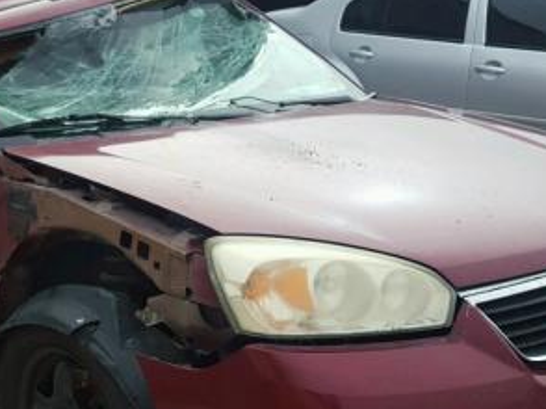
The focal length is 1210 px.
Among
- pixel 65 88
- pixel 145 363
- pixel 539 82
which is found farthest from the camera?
pixel 539 82

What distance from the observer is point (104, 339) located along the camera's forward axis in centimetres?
291

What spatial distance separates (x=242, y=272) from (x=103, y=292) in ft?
1.56

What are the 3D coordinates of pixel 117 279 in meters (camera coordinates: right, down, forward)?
(-0.40, 0.19, 3.10)

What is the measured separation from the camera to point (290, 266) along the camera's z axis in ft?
8.91

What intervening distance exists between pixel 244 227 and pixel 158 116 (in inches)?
38.7

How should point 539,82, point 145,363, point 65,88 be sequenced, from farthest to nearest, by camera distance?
point 539,82, point 65,88, point 145,363

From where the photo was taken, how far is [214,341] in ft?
8.99

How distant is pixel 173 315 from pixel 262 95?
1.36m

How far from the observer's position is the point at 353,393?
8.50 ft

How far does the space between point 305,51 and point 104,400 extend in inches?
74.6

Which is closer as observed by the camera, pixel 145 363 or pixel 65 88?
pixel 145 363

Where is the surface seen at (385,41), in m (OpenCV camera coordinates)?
(0.67, -0.98, 7.50)

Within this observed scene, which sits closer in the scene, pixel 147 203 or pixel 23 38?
pixel 147 203

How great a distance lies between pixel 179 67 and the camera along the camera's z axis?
4.02m

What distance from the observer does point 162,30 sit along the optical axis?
4.15 meters

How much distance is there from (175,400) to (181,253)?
340 millimetres

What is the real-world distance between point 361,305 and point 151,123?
1151 millimetres

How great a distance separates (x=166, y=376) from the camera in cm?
278

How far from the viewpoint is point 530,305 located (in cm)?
284

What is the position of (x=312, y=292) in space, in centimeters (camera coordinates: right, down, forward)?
(9, 20, 270)

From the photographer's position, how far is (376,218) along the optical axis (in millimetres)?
2905
